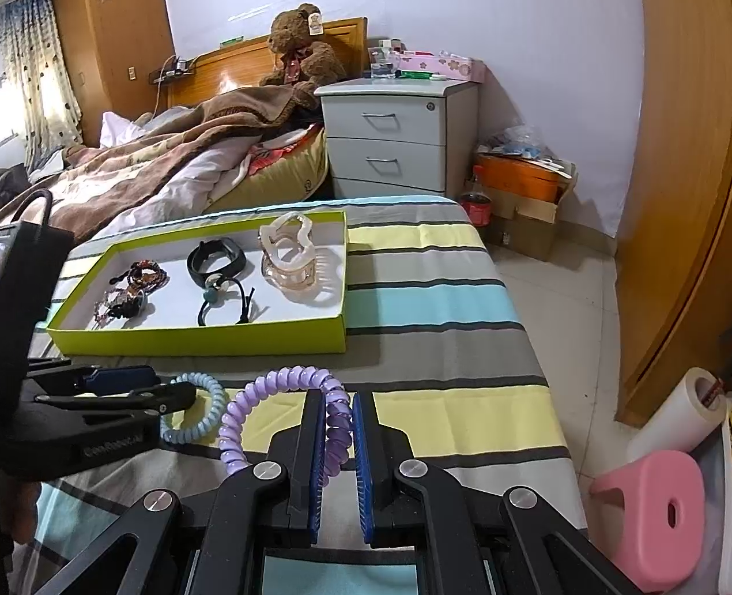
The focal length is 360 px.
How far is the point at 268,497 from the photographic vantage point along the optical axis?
0.216 feet

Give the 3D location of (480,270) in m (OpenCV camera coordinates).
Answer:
(0.102, -0.024, 0.302)

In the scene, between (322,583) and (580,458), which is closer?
(322,583)

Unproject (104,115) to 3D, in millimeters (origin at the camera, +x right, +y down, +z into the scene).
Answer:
(-1528, -1131, 1488)

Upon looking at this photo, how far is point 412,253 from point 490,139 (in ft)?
3.507

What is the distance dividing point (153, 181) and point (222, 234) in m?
0.688

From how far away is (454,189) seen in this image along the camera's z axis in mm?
1063

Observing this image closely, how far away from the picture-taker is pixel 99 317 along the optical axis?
271 millimetres

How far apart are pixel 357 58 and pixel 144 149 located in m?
0.884

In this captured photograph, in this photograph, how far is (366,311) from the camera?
0.271 metres

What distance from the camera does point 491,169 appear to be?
1068 mm

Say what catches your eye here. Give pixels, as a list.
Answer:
- purple coil tie [281,384]

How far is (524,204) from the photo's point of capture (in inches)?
41.69

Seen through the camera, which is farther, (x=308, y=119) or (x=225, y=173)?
(x=308, y=119)

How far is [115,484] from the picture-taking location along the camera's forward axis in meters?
0.157

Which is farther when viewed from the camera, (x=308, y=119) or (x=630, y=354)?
(x=308, y=119)

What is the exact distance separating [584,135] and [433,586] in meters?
1.413

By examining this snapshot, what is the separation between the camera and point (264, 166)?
0.947 m
